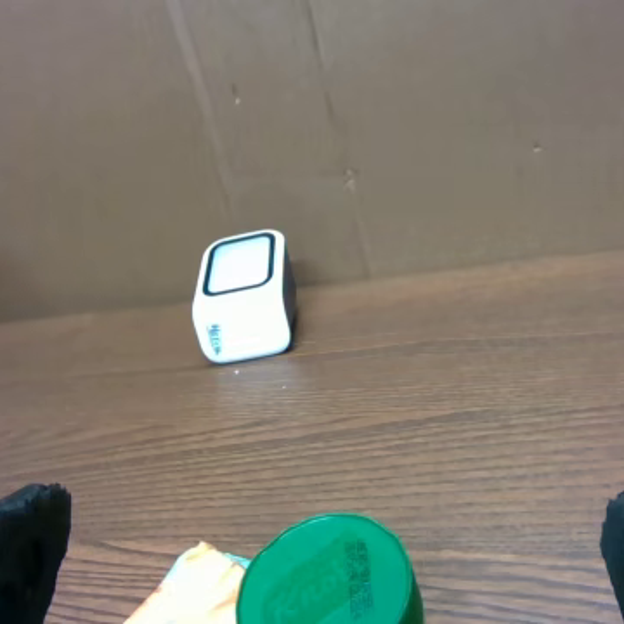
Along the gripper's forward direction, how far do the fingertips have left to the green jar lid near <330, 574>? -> approximately 7.4 cm
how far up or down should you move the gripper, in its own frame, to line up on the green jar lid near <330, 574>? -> 10.1 cm down
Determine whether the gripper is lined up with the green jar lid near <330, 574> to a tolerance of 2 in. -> no
